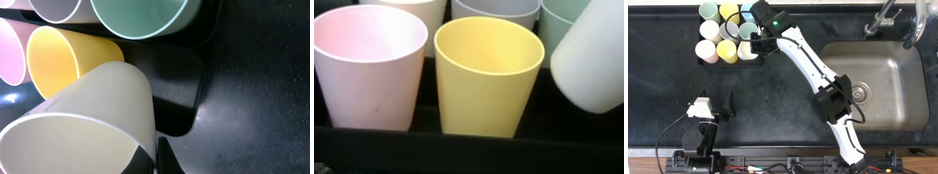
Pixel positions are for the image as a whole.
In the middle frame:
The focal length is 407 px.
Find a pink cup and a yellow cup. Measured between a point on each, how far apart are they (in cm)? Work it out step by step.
Pink cup: pixel (367, 65), depth ≈ 23.5 cm
Yellow cup: pixel (488, 74), depth ≈ 24.1 cm
Gap in the image plane ≈ 7.0 cm
Depth gap = 24.1 - 23.5 = 0.6 cm
Distance = √(gap in the image plane² + depth gap²) = √(7.0² + 0.6²) = 7.0 cm
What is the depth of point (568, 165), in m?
0.280
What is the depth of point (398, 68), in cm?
24.7
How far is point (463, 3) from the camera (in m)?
0.344
